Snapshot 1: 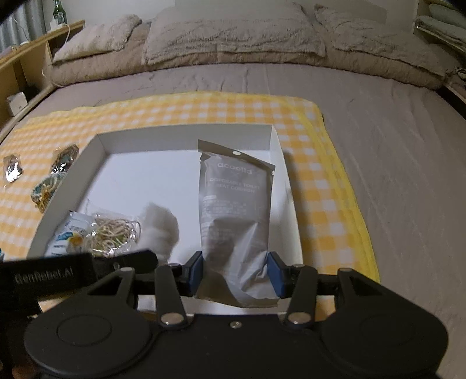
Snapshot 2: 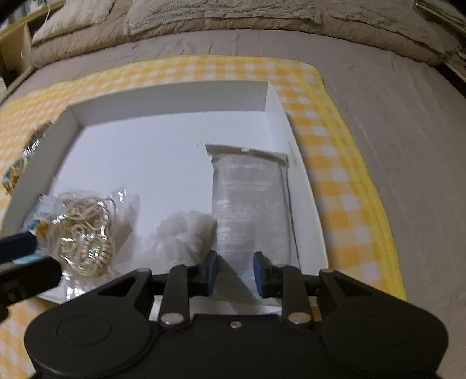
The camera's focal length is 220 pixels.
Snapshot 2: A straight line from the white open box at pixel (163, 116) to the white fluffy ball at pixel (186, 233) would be 21.1 centimetres long.
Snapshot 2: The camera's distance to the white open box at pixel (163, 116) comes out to 28.1 centimetres.
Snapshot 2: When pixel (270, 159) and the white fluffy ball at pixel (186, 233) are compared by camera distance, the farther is pixel (270, 159).
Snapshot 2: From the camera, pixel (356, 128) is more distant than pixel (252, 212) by 12.4 centimetres.
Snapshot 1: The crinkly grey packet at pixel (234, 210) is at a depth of 13.7 centimetres.
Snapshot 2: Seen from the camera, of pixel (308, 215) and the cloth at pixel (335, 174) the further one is the cloth at pixel (335, 174).
